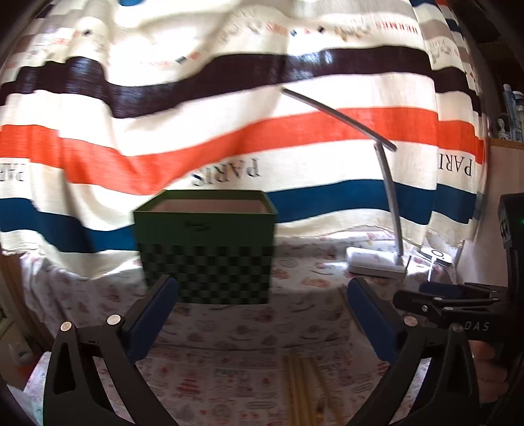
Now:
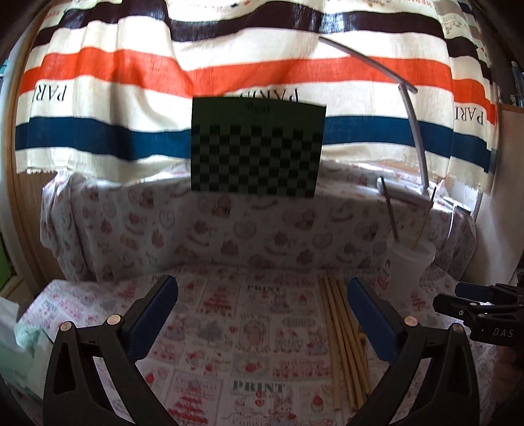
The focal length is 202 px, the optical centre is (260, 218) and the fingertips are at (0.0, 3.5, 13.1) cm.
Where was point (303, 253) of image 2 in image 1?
[267, 337]
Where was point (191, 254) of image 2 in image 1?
[161, 340]
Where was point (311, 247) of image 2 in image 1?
[275, 332]
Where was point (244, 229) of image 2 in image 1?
[206, 324]
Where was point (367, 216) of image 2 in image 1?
[330, 302]
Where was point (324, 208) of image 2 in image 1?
[282, 304]
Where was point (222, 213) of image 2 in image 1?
[183, 311]
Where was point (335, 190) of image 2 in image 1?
[296, 279]
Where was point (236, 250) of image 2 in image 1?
[202, 338]
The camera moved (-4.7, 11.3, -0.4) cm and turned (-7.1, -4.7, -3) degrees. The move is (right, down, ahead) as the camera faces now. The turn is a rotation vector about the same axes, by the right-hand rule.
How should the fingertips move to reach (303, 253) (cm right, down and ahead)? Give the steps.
Same point in image 1: (267, 337)
Lens distortion: too large to triangulate
Depth ≈ 33.6 cm
Right of the camera ≈ 7.4 cm
Down from the camera ≈ 5.9 cm
From the fingertips = (right, down, depth) − fingertips = (7.4, 5.9, 33.6) − (0.0, 3.5, 13.1) = (7.4, 2.4, 20.5) cm
Is that point where the fingertips would close? no
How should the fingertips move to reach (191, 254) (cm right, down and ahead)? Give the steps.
Same point in image 1: (161, 340)
Lens distortion: too large to triangulate
Depth ≈ 33.0 cm
Right of the camera ≈ -12.0 cm
Down from the camera ≈ 6.1 cm
From the fingertips = (right, down, depth) − fingertips = (-12.0, 6.1, 33.0) − (0.0, 3.5, 13.1) = (-12.0, 2.6, 19.9) cm
Is that point where the fingertips would close? no
